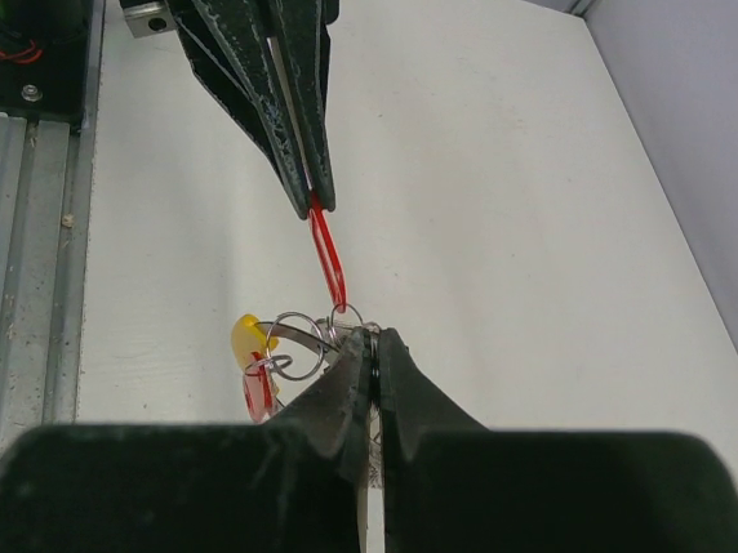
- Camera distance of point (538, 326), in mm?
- 503 mm
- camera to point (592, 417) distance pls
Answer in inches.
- 18.9 in
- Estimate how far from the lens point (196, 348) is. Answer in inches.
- 14.8 in
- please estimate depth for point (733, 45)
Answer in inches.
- 24.8 in
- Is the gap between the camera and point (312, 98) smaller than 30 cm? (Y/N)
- Y
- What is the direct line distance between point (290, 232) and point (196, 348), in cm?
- 13.1 cm
